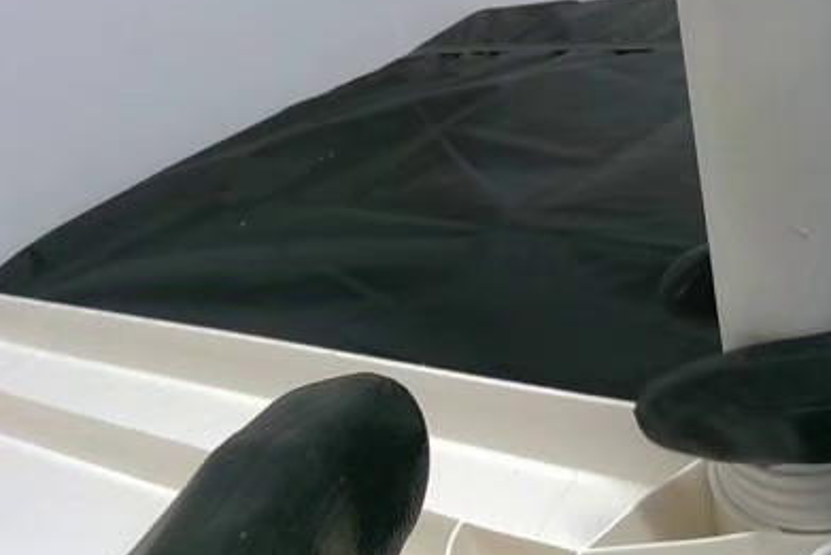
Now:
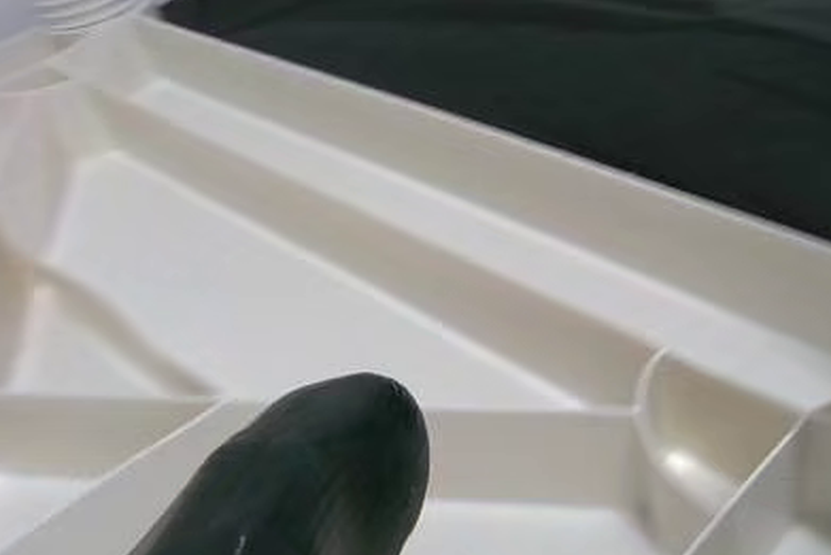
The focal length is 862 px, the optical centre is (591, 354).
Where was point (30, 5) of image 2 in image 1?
out of view
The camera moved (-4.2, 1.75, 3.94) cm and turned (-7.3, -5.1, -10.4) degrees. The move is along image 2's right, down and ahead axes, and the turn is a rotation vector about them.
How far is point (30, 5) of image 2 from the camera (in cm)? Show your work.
Match in image 1: out of view, so can't triangulate
Estimated depth ≈ 38.6 cm
